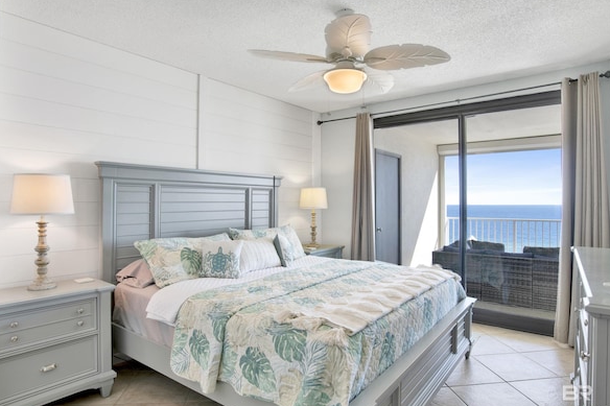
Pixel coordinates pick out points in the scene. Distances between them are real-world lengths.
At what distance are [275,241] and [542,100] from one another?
308cm

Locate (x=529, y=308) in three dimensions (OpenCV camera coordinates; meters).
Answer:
(2.42, 1.14, 3.96)

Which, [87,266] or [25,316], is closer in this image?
[25,316]

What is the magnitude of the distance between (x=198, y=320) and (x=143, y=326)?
68 centimetres

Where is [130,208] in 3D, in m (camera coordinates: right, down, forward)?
(-1.49, 0.05, 3.05)

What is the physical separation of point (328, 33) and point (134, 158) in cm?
202

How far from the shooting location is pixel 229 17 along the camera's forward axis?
102 inches

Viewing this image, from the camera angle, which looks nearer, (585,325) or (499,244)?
(585,325)

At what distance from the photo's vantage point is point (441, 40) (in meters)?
2.96

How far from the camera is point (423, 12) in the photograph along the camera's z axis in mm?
2545

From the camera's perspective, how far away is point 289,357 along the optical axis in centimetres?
172

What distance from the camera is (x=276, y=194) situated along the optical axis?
4468mm

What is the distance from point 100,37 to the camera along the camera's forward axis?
2864mm

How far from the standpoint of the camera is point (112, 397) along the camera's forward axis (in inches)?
99.3

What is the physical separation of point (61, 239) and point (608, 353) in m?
3.25

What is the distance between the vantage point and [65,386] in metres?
2.32

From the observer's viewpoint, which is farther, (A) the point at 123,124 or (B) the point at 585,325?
(A) the point at 123,124

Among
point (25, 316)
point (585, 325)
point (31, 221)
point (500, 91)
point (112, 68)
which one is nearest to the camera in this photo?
point (585, 325)

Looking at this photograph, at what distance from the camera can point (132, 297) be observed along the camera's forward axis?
2.64 m

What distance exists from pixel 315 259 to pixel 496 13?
8.41 ft

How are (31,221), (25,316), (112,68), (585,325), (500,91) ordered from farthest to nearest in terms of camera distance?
(500,91) → (112,68) → (31,221) → (25,316) → (585,325)

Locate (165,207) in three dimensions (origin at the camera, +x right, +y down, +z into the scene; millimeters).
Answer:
(-1288, 40, 3318)

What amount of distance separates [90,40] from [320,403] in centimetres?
312
